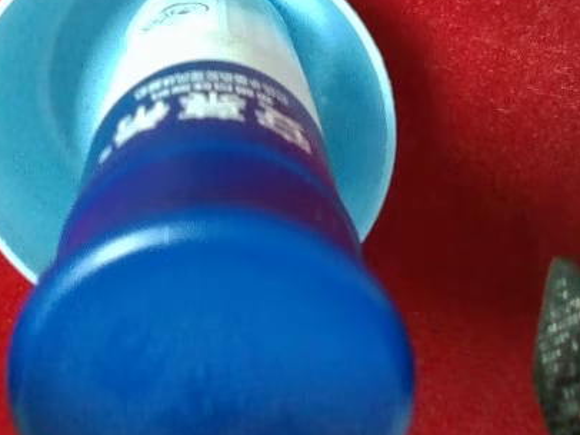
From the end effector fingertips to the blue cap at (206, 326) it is 2.1 cm.
